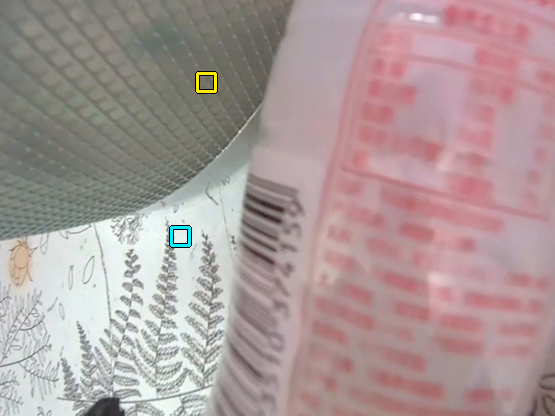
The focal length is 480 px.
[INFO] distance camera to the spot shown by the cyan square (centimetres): 16.5
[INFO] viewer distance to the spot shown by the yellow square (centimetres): 10.5
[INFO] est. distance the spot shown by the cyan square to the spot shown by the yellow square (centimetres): 7.1
